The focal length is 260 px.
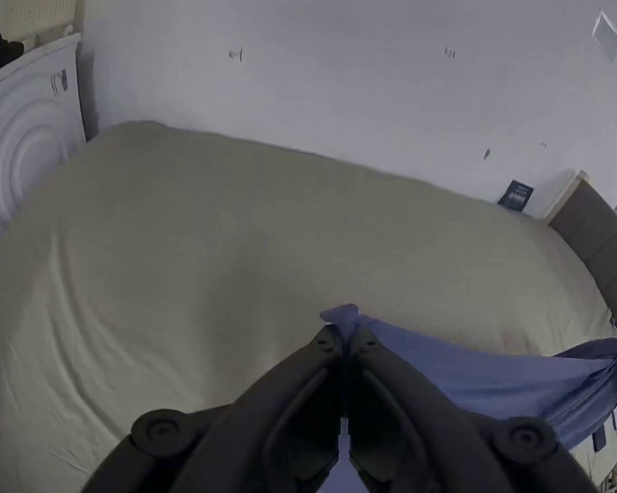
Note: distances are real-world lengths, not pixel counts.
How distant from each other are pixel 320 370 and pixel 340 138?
2.804ft

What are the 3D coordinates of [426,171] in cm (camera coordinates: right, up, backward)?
(44.6, 28.5, -89.1)

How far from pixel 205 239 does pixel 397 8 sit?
31.31 inches

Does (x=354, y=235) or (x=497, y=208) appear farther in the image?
(x=497, y=208)

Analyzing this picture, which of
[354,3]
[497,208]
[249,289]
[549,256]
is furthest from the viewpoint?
[497,208]

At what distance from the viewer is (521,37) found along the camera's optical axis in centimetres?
45.2

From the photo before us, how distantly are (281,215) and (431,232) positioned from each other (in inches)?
16.33

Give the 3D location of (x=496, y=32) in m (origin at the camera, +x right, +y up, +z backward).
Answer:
(0.573, 0.678, -0.471)

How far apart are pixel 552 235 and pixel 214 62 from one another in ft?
5.153

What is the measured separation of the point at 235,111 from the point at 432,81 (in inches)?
26.05

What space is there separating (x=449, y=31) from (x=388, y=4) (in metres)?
0.211

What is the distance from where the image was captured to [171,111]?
0.779 metres

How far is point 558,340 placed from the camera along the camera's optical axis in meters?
0.459

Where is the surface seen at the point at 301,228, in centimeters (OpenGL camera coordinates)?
(-1.6, 4.0, -57.4)

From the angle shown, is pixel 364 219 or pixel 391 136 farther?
pixel 391 136

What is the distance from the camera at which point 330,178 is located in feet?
2.448

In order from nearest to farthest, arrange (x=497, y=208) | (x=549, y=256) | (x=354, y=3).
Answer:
(x=354, y=3)
(x=549, y=256)
(x=497, y=208)

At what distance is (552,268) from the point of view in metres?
0.671

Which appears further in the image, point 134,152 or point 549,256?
point 549,256

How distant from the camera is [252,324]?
404 mm

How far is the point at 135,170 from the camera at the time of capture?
0.578 m

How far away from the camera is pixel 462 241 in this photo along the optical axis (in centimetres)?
66.9

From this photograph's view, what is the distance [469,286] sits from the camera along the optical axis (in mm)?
548
